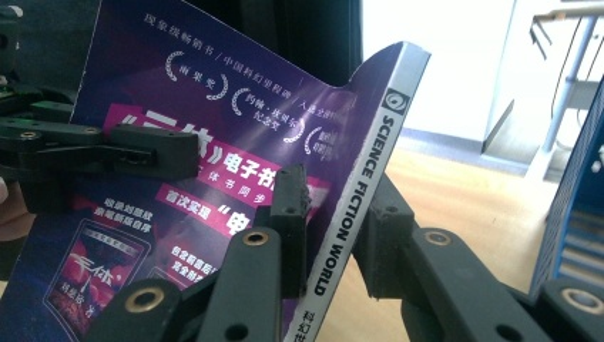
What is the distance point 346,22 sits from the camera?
133.2 cm

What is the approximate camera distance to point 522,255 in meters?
0.30

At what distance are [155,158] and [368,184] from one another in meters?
0.11

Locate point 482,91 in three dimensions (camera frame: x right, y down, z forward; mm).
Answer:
(909, -396, 1548)

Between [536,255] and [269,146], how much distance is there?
0.985 feet

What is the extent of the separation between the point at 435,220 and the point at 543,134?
187.8 centimetres

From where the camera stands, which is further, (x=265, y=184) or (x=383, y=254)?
(x=265, y=184)

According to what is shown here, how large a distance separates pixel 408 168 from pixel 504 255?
18.3 centimetres

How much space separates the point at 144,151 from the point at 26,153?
1.71 inches

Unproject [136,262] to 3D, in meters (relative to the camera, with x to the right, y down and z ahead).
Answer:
(-0.086, 0.048, 0.161)

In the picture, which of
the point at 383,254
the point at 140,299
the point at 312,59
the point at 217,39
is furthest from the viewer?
the point at 312,59

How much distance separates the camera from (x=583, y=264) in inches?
11.09

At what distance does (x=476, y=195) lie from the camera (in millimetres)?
391

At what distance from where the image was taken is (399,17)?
164.7 centimetres

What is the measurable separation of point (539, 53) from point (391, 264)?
12.727 feet

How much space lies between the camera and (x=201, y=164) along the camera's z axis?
0.16 m

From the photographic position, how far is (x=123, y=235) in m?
0.16

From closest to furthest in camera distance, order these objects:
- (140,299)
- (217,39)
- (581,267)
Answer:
1. (140,299)
2. (217,39)
3. (581,267)

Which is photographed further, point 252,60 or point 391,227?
point 252,60

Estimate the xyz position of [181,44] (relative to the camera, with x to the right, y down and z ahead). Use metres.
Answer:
(-0.061, -0.064, 0.156)

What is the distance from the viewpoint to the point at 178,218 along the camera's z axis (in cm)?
16.2

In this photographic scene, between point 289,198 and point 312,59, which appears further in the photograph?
point 312,59

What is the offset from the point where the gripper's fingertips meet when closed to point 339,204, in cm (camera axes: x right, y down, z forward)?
(0.0, 0.2, -3.9)

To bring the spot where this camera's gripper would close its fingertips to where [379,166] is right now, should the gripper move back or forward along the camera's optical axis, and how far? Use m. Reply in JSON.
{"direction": "back", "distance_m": 0.040}

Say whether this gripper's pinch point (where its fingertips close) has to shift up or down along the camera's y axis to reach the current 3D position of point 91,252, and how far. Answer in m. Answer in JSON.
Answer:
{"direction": "down", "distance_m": 0.037}

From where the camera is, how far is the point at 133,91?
158 millimetres

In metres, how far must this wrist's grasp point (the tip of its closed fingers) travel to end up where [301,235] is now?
0.04
